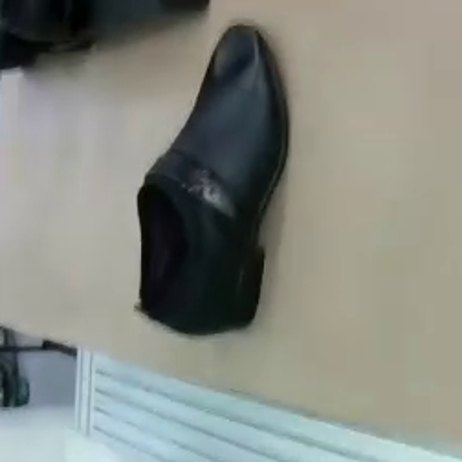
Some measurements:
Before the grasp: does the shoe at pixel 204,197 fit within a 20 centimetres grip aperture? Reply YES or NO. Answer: YES
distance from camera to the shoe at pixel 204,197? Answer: Approximately 52.7 centimetres.
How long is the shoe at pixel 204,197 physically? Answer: Approximately 27.5 centimetres.
